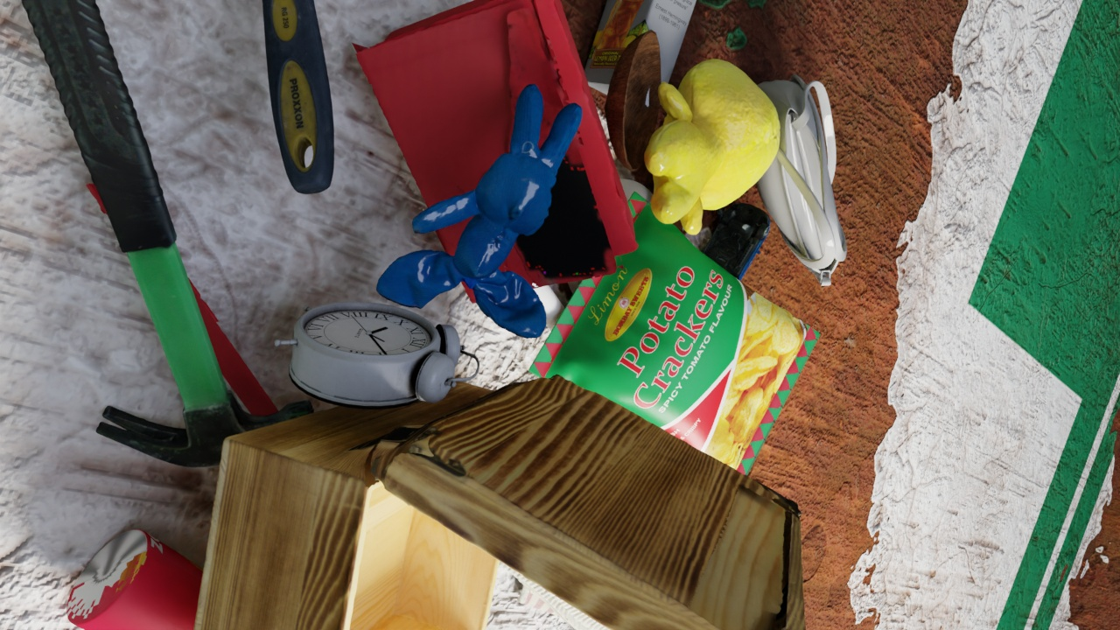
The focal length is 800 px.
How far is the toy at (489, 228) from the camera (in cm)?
52.3
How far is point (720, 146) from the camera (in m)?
0.66
